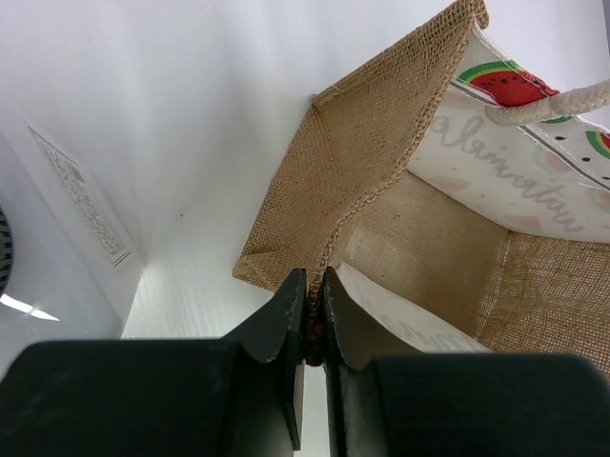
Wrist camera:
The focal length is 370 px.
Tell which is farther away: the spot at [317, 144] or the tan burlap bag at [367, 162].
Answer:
The spot at [317, 144].
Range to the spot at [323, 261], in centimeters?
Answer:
13.0 cm from the camera.
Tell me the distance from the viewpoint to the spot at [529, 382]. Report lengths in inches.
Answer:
It's 1.3 in away.
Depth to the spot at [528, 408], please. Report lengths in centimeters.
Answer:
Roughly 3.1 cm from the viewpoint.
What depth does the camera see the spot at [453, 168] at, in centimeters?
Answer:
I'd estimate 24.2 cm.
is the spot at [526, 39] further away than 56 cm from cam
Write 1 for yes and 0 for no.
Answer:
0
